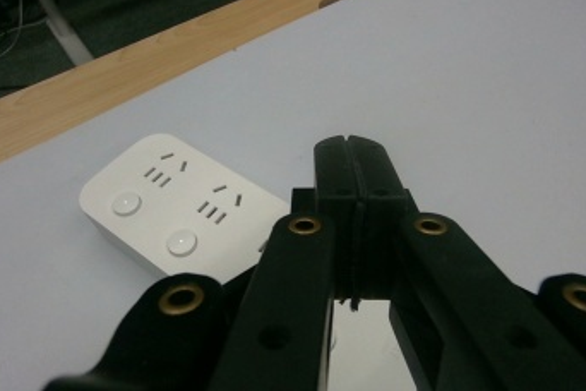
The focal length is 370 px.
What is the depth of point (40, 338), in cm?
19.4
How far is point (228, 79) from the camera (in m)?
0.32
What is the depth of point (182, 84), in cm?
31.0
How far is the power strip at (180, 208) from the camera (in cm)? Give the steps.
Actual size: about 6.9 cm
Edge pixels: (148, 264), (210, 159)
Size in the image = sqrt((210 - 148)^2 + (264 - 159)^2) = 122 px
Distance = focal length * actual size / size in the image = 370 * 6.9 / 122 = 20.9 cm
